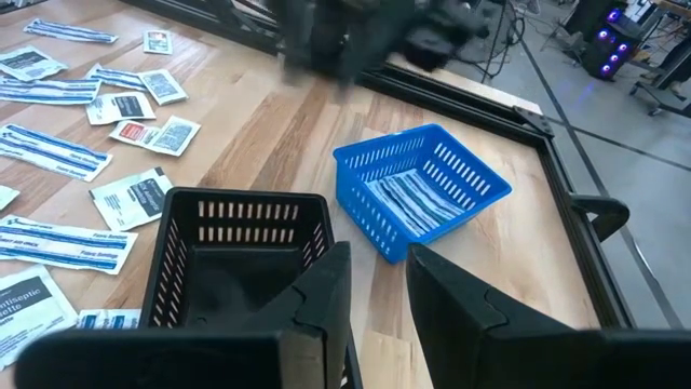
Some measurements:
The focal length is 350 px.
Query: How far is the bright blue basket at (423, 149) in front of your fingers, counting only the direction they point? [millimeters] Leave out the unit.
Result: 308
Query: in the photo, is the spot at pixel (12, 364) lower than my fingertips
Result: Yep.
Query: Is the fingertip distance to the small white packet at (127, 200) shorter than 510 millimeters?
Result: Yep.
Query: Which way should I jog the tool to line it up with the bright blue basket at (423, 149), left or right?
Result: right
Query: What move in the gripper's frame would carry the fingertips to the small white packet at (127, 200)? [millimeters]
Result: 191 to the left / 49 down / 171 forward
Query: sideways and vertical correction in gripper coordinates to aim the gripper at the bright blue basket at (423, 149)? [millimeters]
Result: 79 to the right / 38 down
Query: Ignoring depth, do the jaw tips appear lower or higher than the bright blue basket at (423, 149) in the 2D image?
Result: Lower.
